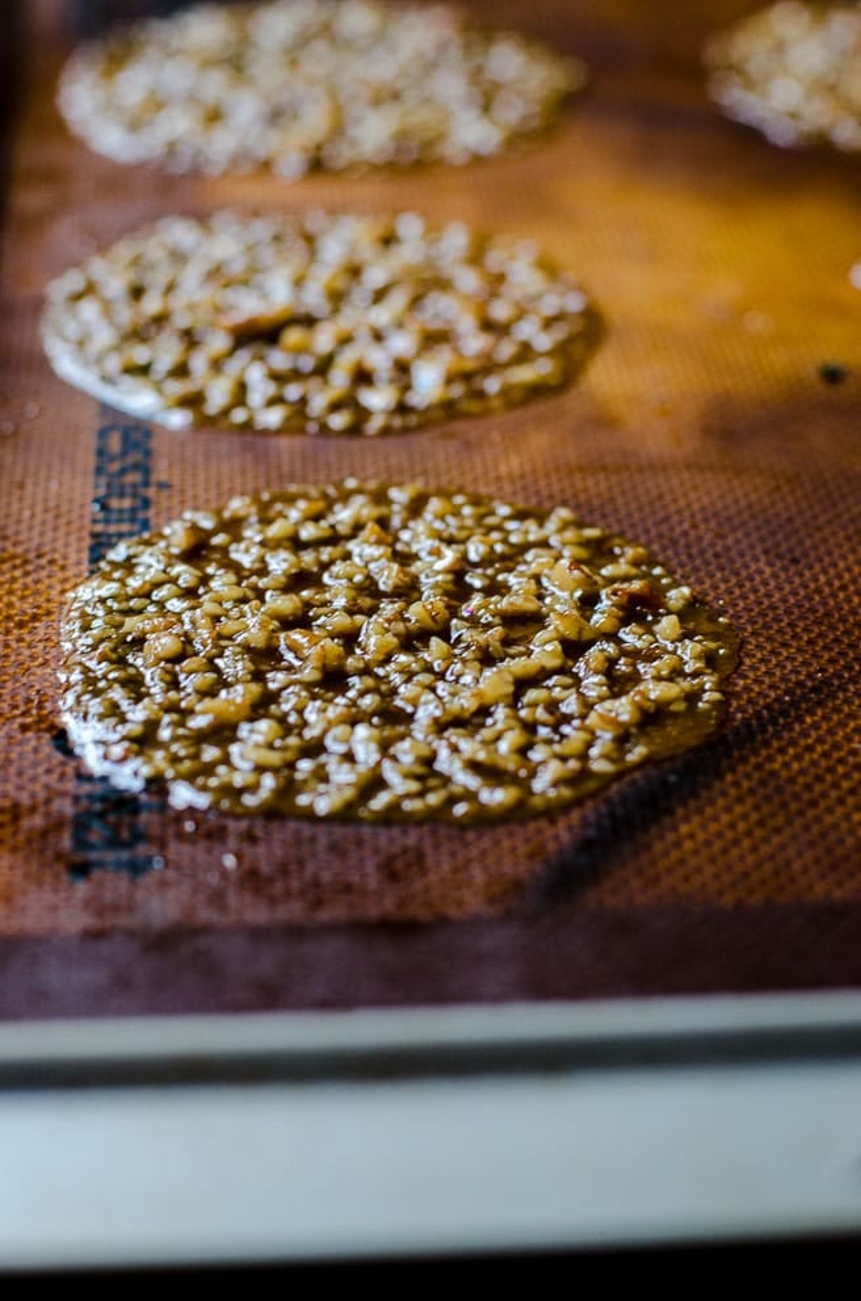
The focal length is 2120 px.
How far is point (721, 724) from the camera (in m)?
0.275
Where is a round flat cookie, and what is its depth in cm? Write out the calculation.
Position in the image: (382, 658)
Opposite edges: (67, 658), (734, 658)
Apparent size = 734 - 67 = 667 px
Physical size ≈ 8.8 cm
Distance from the camera = focal length · physical size / apparent size = 2120 · 8.8 / 667 = 28.0 cm
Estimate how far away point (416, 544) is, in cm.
30.2
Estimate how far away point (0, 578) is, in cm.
29.9
